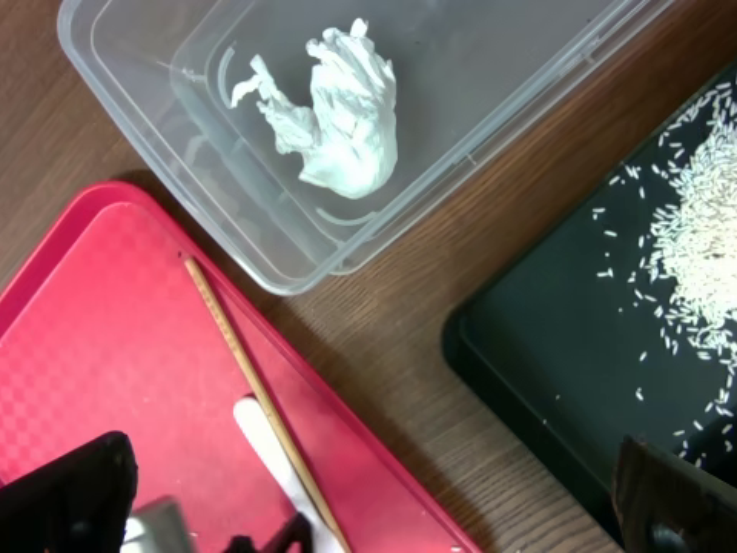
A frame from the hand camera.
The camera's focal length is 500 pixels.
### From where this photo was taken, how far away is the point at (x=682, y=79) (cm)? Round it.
28 cm

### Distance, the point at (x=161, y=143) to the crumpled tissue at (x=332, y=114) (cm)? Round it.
9 cm

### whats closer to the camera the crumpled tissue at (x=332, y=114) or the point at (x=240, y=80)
The crumpled tissue at (x=332, y=114)

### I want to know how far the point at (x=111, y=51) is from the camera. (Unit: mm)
254 mm

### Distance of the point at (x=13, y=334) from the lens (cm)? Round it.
40 cm

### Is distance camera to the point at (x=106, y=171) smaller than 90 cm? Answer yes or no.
Yes

